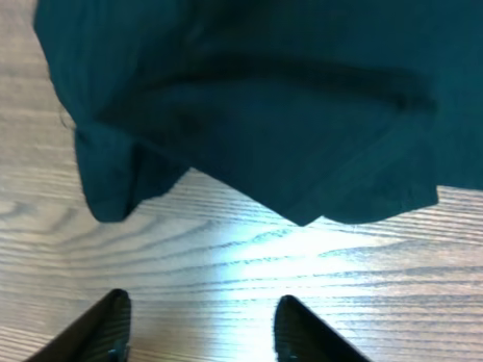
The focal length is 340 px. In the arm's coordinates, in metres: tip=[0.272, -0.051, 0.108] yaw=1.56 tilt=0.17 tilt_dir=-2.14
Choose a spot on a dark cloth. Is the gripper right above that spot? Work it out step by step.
Dark cloth: at (341, 104)
Where the gripper would land: (232, 177)
Offset right in the image ~ 0.057 m
Offset up in the image ~ 0.044 m
Image right, in the arm's axes = (cos(yaw), sin(yaw)) = (cos(1.56), sin(1.56)) = (0.011, 1.000)
Image up, in the arm's axes = (-sin(yaw), cos(yaw)) = (-1.000, 0.011)
Move = offset right * image right + offset up * image up = 0.057 * (0.011, 1.000) + 0.044 * (-1.000, 0.011) = (-0.043, 0.057) m
New position = tip + move = (0.272, -0.051) + (-0.043, 0.057) = (0.229, 0.006) m
Distance to move = sqrt((-0.043)**2 + 0.057**2) = 0.071 m
Lined up (within 0.02 m)? 0.071 >= 0.02, so no
